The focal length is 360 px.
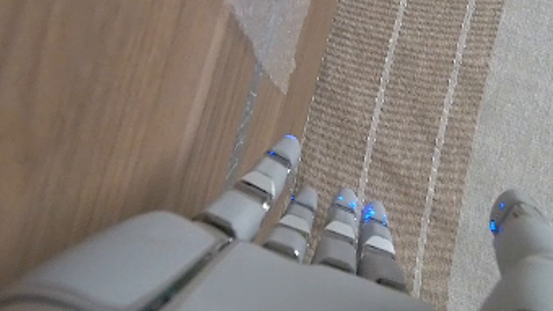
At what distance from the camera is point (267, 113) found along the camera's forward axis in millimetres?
348

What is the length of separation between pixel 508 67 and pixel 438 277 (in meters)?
0.336

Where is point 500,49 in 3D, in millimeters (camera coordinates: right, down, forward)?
(366, -163, 536)

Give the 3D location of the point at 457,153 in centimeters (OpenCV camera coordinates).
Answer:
(28.8, -0.4, 52.6)

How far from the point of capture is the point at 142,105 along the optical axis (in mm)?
170

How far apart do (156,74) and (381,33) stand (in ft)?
1.576

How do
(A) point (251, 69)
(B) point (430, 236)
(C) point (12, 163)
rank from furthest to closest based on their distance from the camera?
1. (B) point (430, 236)
2. (A) point (251, 69)
3. (C) point (12, 163)

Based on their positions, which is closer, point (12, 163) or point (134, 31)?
point (12, 163)

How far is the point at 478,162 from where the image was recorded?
1.701 feet

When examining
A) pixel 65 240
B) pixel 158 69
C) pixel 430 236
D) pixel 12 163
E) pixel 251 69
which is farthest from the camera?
pixel 430 236

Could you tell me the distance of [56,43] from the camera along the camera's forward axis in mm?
126

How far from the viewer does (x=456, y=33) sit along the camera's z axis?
55.3 centimetres

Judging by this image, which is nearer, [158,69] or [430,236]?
[158,69]

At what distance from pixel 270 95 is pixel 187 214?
144 millimetres

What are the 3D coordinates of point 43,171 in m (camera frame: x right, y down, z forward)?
(-0.068, 0.005, 0.131)

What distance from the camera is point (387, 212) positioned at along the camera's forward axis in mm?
531

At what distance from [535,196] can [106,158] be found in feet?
1.908

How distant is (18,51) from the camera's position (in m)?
0.116

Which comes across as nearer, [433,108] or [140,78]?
[140,78]

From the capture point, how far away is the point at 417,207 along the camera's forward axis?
52.6 cm

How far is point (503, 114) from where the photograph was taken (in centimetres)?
52.0

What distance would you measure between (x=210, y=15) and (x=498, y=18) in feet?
1.777

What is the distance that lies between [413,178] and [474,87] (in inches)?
6.77
